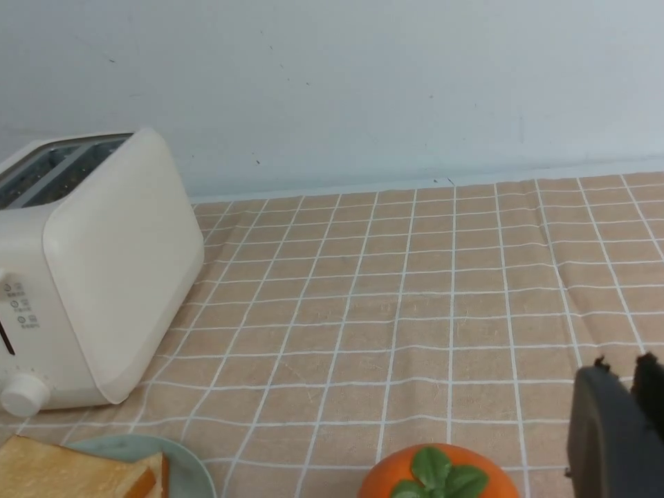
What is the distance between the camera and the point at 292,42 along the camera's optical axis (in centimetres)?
74.4

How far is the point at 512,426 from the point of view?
412 mm

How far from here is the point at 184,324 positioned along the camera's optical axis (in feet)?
1.955

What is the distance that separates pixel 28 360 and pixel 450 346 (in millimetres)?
311

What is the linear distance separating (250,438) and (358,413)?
79mm

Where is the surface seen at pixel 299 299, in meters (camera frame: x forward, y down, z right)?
(0.599, 0.048, -0.030)

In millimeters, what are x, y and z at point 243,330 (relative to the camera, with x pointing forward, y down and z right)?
(571, 73, -79)

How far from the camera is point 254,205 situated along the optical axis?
808 millimetres

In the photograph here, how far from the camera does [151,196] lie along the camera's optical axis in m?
0.548

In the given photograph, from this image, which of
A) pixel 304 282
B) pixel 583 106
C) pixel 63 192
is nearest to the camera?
pixel 63 192

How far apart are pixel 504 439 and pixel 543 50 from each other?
47.5 cm

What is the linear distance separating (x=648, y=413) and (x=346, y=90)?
70.5 cm

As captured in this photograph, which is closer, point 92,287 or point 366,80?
point 92,287

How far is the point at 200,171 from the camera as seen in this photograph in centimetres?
85.2

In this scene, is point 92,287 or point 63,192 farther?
point 63,192

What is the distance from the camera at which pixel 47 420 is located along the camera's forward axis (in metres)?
0.510

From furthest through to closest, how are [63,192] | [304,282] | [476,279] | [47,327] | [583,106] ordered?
1. [583,106]
2. [304,282]
3. [476,279]
4. [63,192]
5. [47,327]

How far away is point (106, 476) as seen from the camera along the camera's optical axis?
39.5cm

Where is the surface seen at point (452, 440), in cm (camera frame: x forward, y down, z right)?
(41.1, 12.7, 8.0)

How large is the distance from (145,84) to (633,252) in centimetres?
59.6

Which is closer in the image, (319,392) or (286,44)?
(319,392)

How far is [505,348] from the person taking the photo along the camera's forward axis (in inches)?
18.96

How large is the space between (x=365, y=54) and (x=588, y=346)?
0.435 metres
